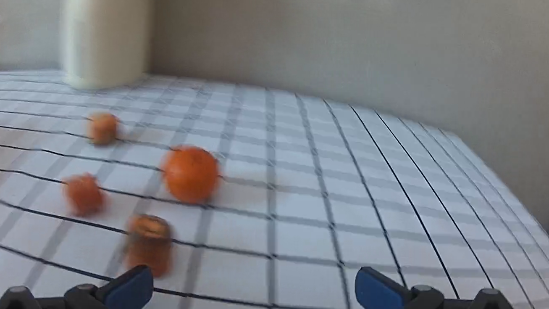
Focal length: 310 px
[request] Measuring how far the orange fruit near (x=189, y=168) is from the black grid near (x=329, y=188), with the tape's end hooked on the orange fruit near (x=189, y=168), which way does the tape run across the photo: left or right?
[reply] Right.
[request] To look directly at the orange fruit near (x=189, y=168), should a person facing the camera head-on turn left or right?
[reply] Right.
